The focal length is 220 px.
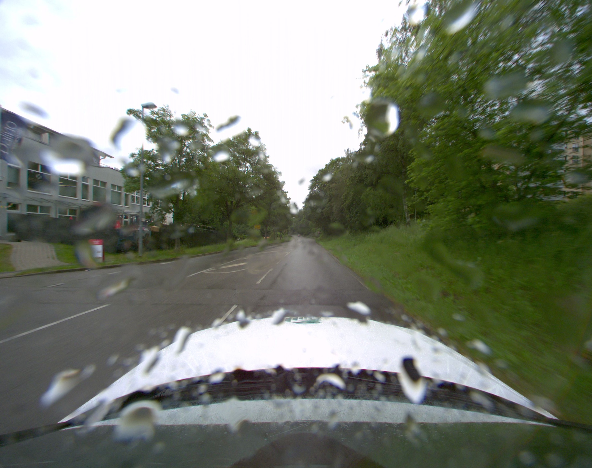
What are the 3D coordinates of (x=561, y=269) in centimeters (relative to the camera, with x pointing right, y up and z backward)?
(553, -77, -469)

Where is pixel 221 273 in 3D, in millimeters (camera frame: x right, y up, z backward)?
(-3024, -1558, -8528)

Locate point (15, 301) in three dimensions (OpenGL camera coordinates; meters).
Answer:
(-6.63, -1.57, -5.16)

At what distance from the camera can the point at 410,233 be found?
13259mm

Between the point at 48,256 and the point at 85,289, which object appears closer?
the point at 85,289

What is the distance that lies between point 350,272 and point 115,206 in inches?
1266

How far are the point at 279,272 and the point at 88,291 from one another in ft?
18.7

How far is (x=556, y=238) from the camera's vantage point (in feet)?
17.7

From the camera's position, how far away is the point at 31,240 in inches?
617

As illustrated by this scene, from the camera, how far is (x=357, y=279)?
24.1ft

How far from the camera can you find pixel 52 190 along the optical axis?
2038 centimetres

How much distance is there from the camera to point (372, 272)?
817 cm

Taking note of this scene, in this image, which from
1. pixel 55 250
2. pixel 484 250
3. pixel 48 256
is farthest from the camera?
pixel 55 250

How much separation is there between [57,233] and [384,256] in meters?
22.5

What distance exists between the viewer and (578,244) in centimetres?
487

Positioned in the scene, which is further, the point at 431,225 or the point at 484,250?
the point at 431,225

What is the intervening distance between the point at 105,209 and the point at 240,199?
1620 cm

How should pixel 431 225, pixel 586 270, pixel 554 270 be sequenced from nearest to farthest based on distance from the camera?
pixel 586 270 → pixel 554 270 → pixel 431 225

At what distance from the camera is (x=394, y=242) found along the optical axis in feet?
46.0

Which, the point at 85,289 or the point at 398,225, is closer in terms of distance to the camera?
the point at 85,289

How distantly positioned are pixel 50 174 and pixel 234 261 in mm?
27452

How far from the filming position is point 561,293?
406 centimetres

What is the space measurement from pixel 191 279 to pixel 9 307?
12.4 feet
